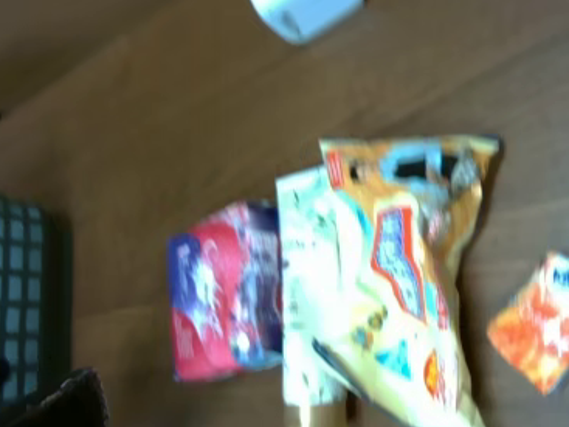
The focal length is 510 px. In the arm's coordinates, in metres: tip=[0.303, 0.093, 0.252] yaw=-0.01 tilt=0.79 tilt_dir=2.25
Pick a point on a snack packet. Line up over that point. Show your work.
Snack packet: pixel (568, 305)
Going straight down, the gripper lands at: (566, 324)
Error right in the picture ≈ 0.002 m
Error up in the picture ≈ 0.011 m
Picture right, in the arm's axes = (cos(yaw), sin(yaw)) = (cos(-0.01), sin(-0.01)) = (1.000, -0.010)
Picture up, in the arm's axes = (-sin(yaw), cos(yaw)) = (0.010, 1.000)
Move = error right × picture right + error up × picture up = 0.002 × (1.000, -0.010) + 0.011 × (0.010, 1.000) = (0.002, 0.011) m
Target = tip + move = (0.303, 0.093) + (0.002, 0.011) = (0.305, 0.104) m
Length of the move = √(0.002² + 0.011²) = 0.011 m
Lined up already (within 0.02 m)? 0.011 < 0.02, so yes
